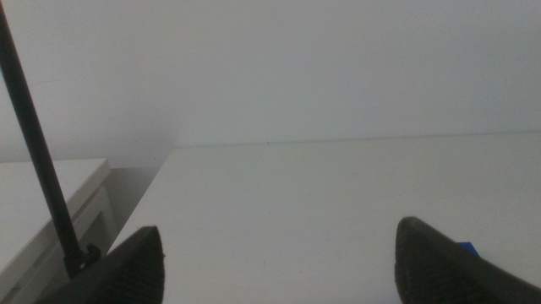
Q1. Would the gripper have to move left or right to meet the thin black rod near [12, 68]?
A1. The thin black rod near [12, 68]? left.

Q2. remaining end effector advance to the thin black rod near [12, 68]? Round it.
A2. That'd be 0.29 m.

